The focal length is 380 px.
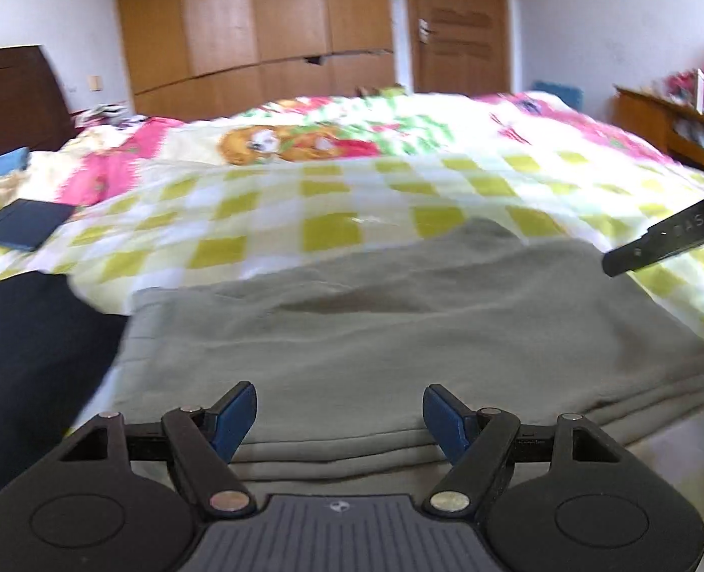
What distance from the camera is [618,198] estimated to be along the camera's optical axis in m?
0.424

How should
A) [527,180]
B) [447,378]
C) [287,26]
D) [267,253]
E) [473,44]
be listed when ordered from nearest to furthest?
[447,378] < [267,253] < [527,180] < [287,26] < [473,44]

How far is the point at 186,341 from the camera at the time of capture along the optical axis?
0.783 feet

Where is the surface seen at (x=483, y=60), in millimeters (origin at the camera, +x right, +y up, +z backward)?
(1103, 1879, -2554)

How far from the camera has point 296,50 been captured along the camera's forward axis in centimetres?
191.8

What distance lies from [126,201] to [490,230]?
55.3 centimetres

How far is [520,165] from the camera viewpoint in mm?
545

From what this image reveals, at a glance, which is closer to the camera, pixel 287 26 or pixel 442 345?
pixel 442 345

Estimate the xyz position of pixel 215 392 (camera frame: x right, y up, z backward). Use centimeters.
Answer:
(-7.9, -6.2, -20.1)

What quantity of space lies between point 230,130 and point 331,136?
0.910ft

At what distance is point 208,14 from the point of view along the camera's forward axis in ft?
5.515

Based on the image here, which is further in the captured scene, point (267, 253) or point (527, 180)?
point (527, 180)

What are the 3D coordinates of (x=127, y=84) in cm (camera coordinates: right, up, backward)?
(-140.9, 130.4, -180.9)

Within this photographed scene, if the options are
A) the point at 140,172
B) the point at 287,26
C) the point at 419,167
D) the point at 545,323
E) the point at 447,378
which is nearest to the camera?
the point at 447,378

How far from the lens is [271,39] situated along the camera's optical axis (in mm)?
1851

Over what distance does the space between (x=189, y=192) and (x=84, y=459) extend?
0.508m

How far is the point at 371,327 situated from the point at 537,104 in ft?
4.422

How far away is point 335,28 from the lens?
1.871 meters

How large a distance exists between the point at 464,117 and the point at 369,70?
1.600m

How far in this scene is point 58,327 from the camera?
0.212 metres

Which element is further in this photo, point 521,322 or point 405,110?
point 405,110

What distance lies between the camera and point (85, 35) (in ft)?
4.072

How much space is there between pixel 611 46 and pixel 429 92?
1507 millimetres
